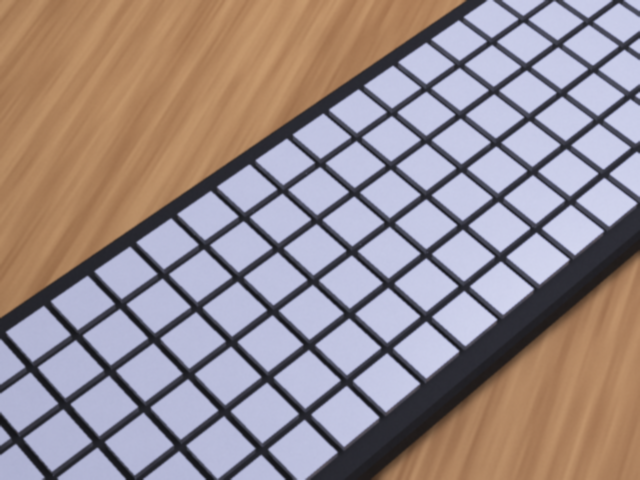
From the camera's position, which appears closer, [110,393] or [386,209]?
[110,393]

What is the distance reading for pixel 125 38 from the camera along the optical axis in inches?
21.94

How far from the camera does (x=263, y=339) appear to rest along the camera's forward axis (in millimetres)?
450

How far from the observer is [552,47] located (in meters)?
0.535

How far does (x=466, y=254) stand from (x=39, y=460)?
6.53 inches

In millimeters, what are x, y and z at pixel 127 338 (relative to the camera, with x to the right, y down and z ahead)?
(-67, 34, 450)

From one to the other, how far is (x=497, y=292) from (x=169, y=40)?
0.190 metres

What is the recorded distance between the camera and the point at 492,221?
48.0 cm

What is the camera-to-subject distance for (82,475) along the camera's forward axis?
0.420 meters

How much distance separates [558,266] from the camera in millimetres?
468

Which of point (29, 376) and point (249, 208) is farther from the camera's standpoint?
point (249, 208)

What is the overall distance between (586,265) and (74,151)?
0.206m

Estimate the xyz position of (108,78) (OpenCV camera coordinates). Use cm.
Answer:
(-8.8, -6.7, 54.4)

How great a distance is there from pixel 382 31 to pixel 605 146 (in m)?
0.115

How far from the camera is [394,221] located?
0.484 metres

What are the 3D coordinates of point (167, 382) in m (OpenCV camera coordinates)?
(-0.052, 0.048, 0.440)

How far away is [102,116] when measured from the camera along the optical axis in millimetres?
532

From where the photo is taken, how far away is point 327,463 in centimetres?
42.5

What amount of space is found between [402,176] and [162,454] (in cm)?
14.4

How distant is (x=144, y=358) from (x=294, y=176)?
3.70 inches
